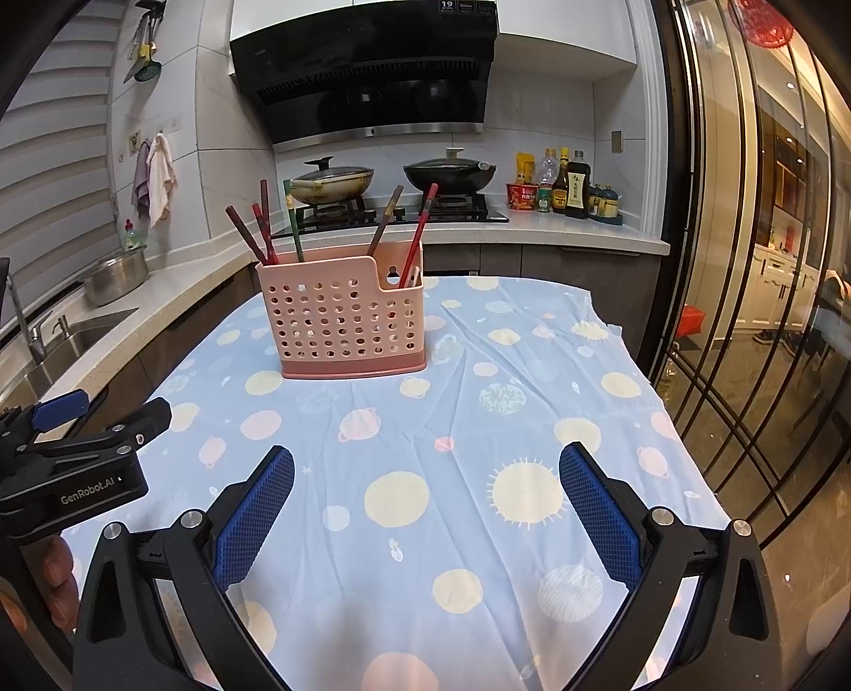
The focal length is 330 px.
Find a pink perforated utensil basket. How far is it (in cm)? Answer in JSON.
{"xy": [341, 322], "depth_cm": 35.7}
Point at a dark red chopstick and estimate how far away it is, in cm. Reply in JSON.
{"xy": [432, 190], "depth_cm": 35.4}
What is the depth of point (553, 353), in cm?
42.3
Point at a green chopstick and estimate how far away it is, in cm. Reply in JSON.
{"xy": [288, 183], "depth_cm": 93.1}
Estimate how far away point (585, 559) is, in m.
0.190
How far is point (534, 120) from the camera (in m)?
1.105
